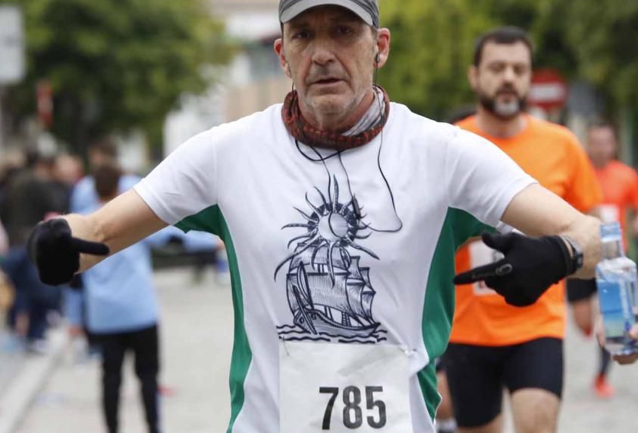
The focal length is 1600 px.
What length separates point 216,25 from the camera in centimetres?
5863

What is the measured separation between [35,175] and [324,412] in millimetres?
13260

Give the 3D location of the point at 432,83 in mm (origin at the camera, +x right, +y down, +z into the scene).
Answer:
(3705, -4339, 52407)

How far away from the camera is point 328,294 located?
3.71 m

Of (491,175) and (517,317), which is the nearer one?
(491,175)

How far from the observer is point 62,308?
778 inches

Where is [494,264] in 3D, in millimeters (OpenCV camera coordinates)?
(377, 104, 3433)

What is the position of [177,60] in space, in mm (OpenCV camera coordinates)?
(-4492, -4963, 50987)

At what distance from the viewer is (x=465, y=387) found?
20.3 feet

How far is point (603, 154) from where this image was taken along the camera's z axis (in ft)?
41.2

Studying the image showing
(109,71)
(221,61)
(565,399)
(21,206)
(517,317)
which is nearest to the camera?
(517,317)

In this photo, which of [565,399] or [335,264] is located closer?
[335,264]

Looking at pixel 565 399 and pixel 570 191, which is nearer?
pixel 570 191

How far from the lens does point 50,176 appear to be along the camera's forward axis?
1722 cm

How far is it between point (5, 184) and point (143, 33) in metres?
32.5

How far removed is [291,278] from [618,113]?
48193 millimetres

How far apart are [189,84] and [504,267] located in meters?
48.8

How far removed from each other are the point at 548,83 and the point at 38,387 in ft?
65.2

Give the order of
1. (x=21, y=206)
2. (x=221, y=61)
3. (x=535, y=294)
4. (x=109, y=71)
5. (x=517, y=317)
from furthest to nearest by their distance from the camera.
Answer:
(x=221, y=61)
(x=109, y=71)
(x=21, y=206)
(x=517, y=317)
(x=535, y=294)

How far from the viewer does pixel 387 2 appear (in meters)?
59.1

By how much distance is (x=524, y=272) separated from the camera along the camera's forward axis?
339 centimetres

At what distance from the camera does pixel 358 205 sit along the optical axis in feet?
12.3

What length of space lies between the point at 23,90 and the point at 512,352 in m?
43.9
